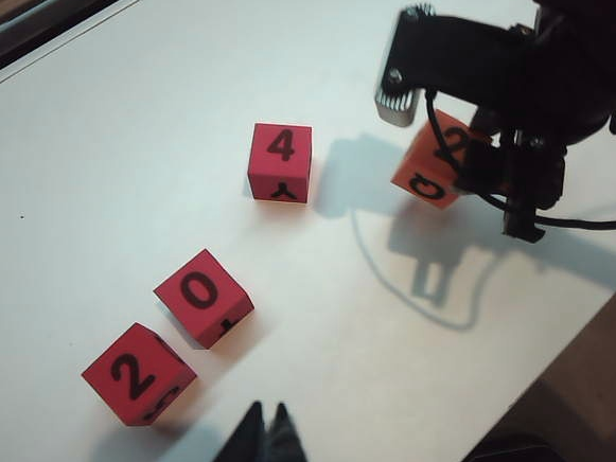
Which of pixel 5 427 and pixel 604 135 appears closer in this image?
pixel 5 427

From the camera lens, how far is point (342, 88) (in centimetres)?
49.2

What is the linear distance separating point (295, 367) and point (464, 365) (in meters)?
0.137

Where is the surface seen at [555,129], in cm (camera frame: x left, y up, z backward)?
(-13.9, 5.7, -27.0)

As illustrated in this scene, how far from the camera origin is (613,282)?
0.414 metres

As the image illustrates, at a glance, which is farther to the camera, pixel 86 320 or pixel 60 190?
pixel 60 190

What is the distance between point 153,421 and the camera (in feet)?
1.224

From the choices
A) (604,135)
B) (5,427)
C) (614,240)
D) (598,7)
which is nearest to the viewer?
(598,7)

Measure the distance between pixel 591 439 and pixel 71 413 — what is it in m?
1.097

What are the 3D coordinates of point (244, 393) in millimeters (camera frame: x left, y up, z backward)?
(50, -129, -383)

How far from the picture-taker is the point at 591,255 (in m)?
0.423

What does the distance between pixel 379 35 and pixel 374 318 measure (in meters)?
0.307

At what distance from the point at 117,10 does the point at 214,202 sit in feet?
0.863

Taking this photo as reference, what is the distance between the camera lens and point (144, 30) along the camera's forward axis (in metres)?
0.522

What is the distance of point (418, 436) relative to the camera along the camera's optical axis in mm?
370

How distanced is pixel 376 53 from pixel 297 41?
0.086m

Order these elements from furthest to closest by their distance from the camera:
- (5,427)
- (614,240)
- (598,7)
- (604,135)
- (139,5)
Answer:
(139,5) → (604,135) → (614,240) → (5,427) → (598,7)

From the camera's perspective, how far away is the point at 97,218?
440 mm

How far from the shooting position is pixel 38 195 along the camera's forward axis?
44.9 centimetres

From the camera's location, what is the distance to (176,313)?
14.04 inches

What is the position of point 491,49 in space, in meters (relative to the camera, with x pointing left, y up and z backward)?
(-0.103, 0.103, -0.271)

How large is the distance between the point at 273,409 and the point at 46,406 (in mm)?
177

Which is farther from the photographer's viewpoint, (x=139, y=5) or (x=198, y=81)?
(x=139, y=5)
